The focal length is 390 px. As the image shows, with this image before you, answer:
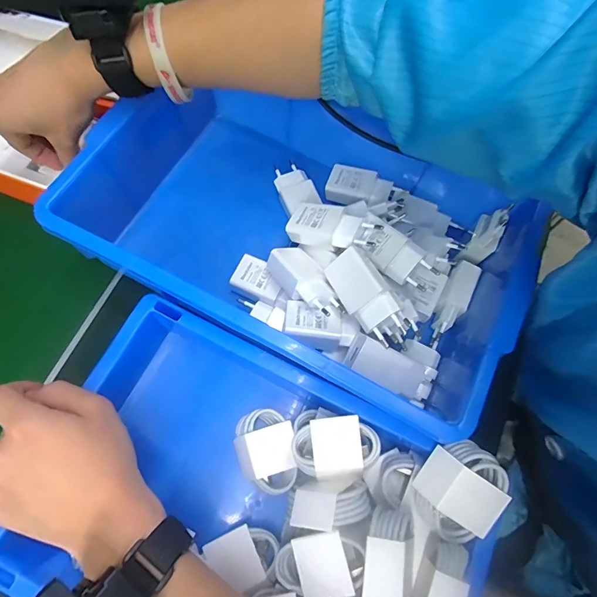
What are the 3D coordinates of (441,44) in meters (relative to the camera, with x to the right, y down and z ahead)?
(0.079, -0.139, 0.217)

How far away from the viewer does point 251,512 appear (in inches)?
12.47

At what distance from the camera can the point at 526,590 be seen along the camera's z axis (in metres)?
0.468

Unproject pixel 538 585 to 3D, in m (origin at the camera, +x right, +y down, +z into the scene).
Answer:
(0.280, 0.335, 0.460)

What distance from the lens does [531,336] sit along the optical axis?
0.319 meters

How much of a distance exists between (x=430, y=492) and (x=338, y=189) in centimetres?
28.4

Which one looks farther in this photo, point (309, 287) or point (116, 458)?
point (309, 287)

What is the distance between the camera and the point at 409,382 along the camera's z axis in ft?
1.063

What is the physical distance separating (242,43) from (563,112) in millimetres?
219

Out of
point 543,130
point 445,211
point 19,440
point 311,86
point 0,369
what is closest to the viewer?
point 543,130

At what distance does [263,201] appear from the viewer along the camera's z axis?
42.3 centimetres

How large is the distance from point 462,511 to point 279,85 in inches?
13.27

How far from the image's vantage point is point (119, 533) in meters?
0.235

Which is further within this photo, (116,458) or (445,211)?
(445,211)

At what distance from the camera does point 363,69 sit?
257mm

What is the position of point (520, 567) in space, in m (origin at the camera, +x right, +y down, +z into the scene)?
(0.258, 0.312, 0.458)

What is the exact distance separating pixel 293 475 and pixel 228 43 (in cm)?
33.2

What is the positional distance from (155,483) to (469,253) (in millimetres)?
346

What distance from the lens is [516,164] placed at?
22.7 centimetres

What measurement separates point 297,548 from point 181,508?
0.103 m

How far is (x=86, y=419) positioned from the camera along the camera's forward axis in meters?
0.258

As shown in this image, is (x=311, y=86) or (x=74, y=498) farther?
(x=311, y=86)

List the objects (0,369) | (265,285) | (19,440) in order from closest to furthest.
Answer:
(19,440) → (265,285) → (0,369)
